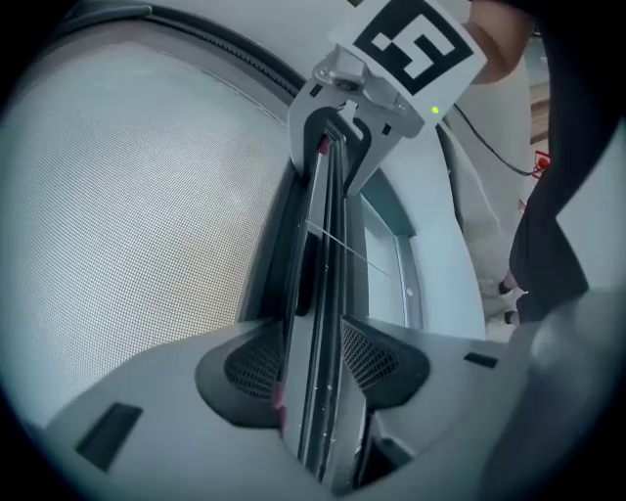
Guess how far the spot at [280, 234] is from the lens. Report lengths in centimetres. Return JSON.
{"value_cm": 13}
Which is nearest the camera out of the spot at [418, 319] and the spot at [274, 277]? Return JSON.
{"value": "spot at [274, 277]"}
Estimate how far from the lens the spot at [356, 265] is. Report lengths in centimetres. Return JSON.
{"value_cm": 21}
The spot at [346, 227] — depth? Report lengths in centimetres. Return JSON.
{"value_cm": 23}
